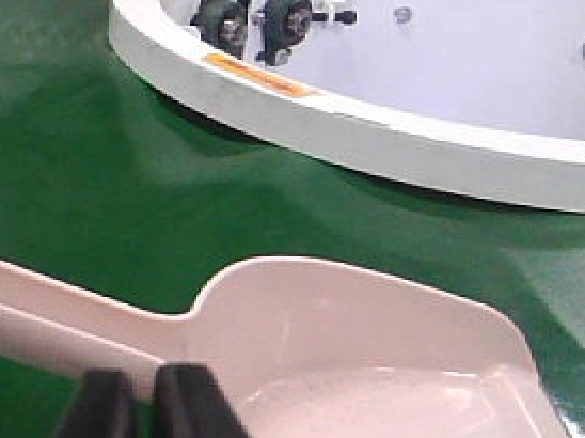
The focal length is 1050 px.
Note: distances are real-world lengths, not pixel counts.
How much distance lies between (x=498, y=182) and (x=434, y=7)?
22.62 inches

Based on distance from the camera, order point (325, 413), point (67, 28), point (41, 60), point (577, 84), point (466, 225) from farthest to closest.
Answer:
1. point (577, 84)
2. point (67, 28)
3. point (41, 60)
4. point (466, 225)
5. point (325, 413)

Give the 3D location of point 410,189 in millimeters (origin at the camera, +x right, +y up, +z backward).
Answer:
(69, 18, -645)

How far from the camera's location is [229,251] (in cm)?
53.3

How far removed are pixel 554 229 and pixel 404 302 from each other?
21.4 cm

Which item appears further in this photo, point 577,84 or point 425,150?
point 577,84

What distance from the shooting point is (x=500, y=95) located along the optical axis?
1.178 m

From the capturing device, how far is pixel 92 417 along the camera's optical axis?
0.344 feet

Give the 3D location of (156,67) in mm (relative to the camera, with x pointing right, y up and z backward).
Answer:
(-92, 104, -716)

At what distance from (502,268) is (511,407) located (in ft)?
0.464

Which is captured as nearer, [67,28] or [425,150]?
[425,150]

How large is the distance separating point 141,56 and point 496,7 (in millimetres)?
552

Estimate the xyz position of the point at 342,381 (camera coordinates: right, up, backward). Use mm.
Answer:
(19, -65, -433)

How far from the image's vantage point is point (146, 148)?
63.6 cm

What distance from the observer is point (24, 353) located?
29.7 cm

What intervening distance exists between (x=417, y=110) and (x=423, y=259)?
2.122 feet

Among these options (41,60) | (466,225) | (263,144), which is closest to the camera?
(466,225)

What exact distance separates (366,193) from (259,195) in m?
0.067

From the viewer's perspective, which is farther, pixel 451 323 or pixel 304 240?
pixel 304 240

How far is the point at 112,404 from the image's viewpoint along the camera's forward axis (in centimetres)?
10.7

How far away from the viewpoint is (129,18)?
2.466 ft

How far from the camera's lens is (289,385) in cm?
42.2

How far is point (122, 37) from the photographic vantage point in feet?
2.486
